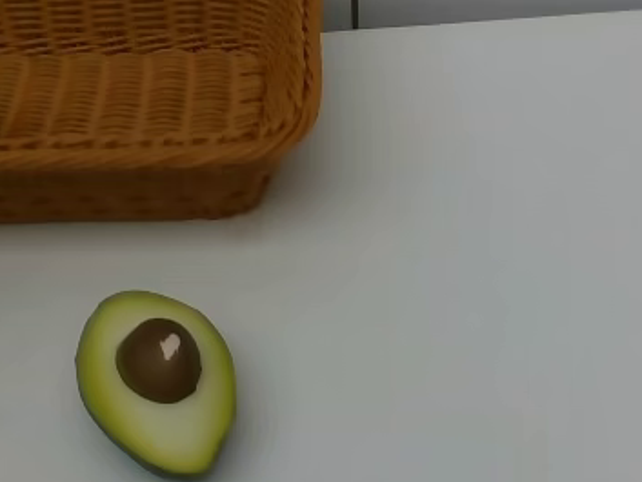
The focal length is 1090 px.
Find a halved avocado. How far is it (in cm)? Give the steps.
Location: (157, 371)
Edge pixels: (78, 342), (231, 419)
Span in the image = √((231 - 78)² + (419 - 342)²) = 171 px
Actual span ≈ 7.2 cm
Depth = focal length × actual span / span in the image = 1090 × 7.2 / 171 = 45.9 cm
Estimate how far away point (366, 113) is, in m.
0.62
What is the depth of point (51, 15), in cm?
66.3
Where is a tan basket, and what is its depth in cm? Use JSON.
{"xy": [144, 75], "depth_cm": 66.1}
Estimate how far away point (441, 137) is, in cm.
60.4
